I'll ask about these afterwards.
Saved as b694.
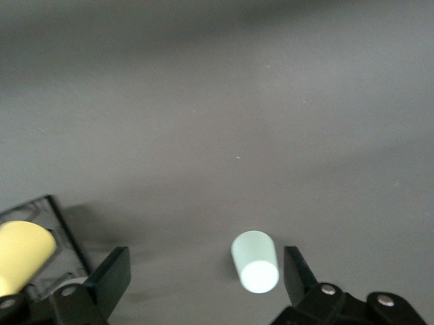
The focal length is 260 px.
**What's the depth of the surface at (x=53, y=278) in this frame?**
47.2 cm

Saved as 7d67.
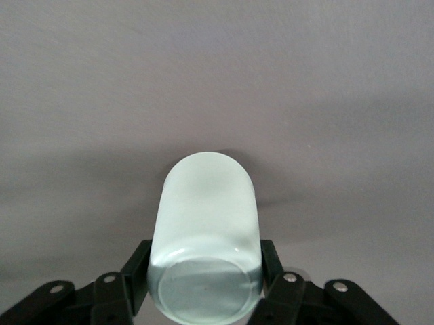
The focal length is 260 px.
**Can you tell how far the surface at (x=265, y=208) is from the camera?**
22.6 cm

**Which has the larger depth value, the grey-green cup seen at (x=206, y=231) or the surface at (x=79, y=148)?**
the surface at (x=79, y=148)

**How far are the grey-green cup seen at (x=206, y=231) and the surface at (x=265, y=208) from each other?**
11.8 cm

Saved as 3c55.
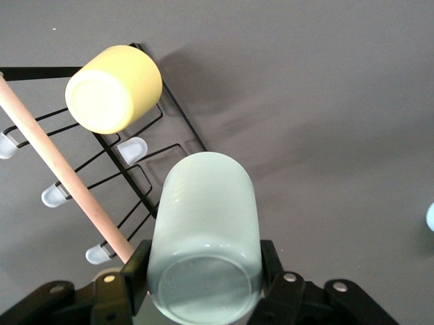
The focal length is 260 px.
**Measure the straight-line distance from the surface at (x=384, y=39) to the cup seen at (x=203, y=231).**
34.0 cm

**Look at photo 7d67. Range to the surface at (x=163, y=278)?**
11.8 cm

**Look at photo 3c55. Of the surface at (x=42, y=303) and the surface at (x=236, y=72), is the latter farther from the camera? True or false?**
true

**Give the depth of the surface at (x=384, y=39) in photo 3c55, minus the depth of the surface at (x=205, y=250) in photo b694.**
-15.7 cm

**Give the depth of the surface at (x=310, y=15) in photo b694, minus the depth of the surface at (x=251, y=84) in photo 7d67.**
20.2 cm

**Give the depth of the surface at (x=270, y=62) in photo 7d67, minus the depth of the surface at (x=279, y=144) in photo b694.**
-24.8 cm

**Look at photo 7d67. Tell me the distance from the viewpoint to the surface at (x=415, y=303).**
26.5 cm

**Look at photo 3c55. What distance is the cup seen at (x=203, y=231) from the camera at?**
12.0 cm

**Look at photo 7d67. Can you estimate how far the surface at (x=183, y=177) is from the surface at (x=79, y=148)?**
9.9 cm

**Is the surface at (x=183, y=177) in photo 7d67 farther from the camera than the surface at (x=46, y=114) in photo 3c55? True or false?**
false

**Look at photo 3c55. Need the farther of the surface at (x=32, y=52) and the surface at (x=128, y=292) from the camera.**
the surface at (x=32, y=52)

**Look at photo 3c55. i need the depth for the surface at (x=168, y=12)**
32.8 cm

